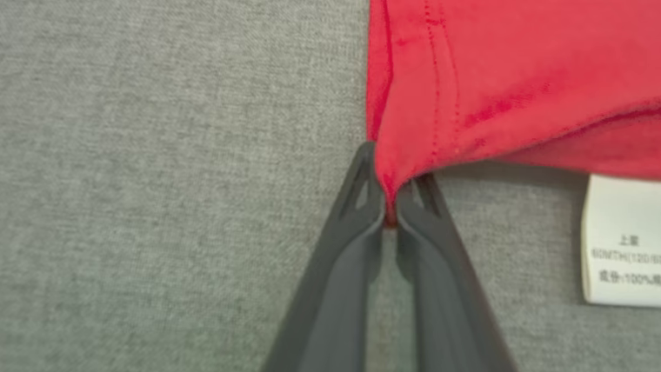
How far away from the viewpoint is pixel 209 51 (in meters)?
0.119

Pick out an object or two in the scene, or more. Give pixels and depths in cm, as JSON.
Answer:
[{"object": "white care label", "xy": [630, 241], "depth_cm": 9.9}]

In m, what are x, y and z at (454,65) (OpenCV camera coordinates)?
(0.035, -0.034, 0.114)

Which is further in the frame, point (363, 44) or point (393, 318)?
point (363, 44)

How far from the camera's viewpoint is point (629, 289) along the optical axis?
0.097 meters

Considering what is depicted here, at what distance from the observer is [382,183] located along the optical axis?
0.093 m

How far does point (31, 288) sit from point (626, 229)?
0.138 meters

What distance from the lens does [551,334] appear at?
3.86 inches

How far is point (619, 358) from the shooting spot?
0.097 meters

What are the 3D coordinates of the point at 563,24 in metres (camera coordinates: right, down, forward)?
(0.075, -0.051, 0.123)

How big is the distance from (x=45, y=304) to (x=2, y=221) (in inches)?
0.88

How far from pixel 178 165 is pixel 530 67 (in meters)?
0.099

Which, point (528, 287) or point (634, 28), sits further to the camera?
point (634, 28)

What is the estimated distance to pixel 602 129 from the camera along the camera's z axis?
11.0 cm

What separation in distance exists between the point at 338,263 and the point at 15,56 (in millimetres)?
107

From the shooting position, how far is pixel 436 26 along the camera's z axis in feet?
0.397

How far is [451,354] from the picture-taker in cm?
6.3

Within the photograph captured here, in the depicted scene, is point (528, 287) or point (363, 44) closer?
point (528, 287)
